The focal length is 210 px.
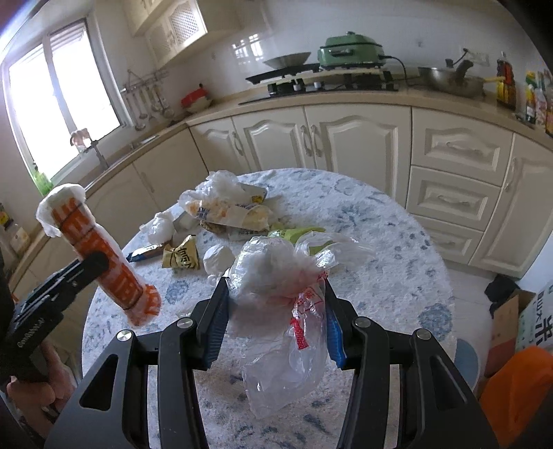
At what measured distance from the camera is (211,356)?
69 millimetres

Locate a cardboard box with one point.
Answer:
(525, 318)

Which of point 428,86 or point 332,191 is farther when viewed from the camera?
point 428,86

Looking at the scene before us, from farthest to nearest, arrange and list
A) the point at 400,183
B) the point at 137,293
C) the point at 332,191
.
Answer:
1. the point at 400,183
2. the point at 332,191
3. the point at 137,293

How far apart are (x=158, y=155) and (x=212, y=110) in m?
0.46

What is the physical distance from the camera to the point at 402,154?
24.68 inches

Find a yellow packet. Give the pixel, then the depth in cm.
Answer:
[181, 257], 28.2 cm

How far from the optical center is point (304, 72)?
0.74 meters

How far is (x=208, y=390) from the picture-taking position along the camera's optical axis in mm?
153

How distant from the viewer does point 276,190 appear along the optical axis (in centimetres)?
38.0

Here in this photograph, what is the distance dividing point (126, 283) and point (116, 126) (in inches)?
73.07

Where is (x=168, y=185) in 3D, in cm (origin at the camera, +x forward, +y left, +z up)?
(117.2, 62.5, 24.6)

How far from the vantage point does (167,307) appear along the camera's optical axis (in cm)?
24.4

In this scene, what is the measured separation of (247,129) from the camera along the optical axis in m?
0.95

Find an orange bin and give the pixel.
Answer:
[515,387]

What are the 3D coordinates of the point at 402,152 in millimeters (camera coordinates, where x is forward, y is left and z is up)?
(623, -463, 261)

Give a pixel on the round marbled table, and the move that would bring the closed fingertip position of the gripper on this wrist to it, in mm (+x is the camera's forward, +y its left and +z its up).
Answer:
(380,242), offset (104, -131, 17)

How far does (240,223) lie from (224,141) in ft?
3.16

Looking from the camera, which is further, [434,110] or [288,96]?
[288,96]

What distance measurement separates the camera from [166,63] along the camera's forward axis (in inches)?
46.22

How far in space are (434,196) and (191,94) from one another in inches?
72.08

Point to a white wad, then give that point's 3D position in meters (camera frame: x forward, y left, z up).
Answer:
[218,257], at (0.251, 0.065, -0.038)
